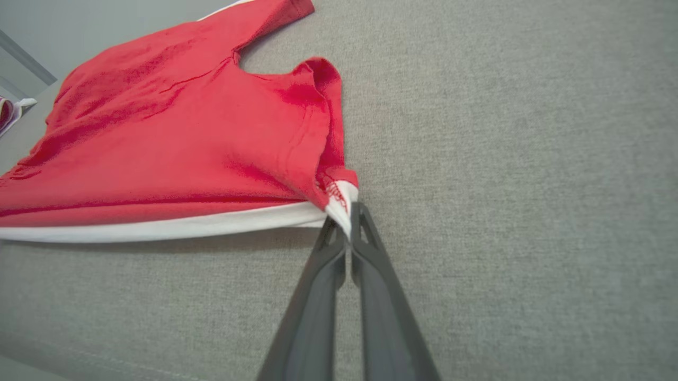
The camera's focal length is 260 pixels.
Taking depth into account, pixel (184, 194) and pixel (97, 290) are 8.5 cm apart.
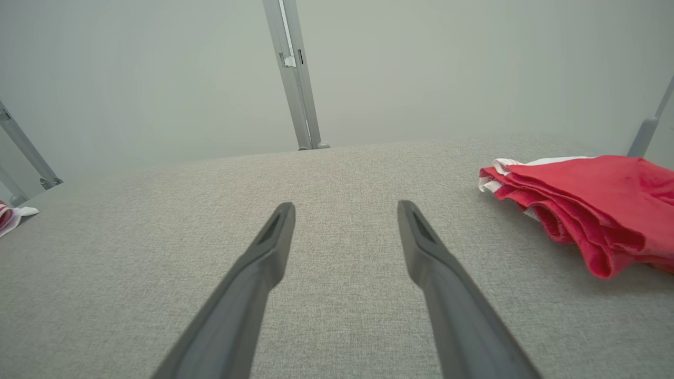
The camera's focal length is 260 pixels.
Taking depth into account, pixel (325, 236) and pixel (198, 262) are 12.7 cm apart.
